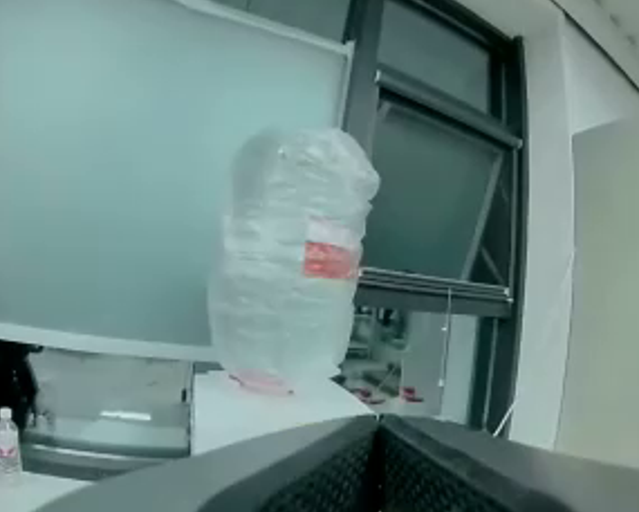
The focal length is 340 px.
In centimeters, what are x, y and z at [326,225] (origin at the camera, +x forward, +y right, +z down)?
(55.2, 1.0, -4.9)

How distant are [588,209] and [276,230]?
130.8 centimetres

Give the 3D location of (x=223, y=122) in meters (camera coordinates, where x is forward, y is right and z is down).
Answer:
(1.094, -0.332, -0.445)

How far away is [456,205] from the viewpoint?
1.443 m

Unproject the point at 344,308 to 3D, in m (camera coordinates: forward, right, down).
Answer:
(0.583, 0.042, 0.092)

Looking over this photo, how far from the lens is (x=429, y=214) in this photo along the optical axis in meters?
1.378

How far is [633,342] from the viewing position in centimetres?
88.0

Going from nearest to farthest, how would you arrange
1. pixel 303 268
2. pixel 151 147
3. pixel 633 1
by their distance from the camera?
pixel 303 268
pixel 151 147
pixel 633 1

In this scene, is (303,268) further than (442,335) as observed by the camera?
No

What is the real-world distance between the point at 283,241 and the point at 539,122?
1.556 metres

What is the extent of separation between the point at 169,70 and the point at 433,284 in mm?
1228

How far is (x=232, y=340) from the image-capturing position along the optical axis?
53.6 cm

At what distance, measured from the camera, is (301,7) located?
1249 millimetres

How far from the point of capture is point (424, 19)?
1463 millimetres

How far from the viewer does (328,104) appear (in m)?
1.223

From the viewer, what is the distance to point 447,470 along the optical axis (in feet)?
0.251

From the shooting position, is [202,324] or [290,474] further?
[202,324]

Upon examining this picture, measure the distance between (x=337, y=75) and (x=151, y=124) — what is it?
713mm

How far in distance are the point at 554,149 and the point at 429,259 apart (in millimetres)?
806

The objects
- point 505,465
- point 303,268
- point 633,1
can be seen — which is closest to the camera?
point 505,465

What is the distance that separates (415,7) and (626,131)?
117.5cm

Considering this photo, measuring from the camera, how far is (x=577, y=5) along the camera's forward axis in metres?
1.294
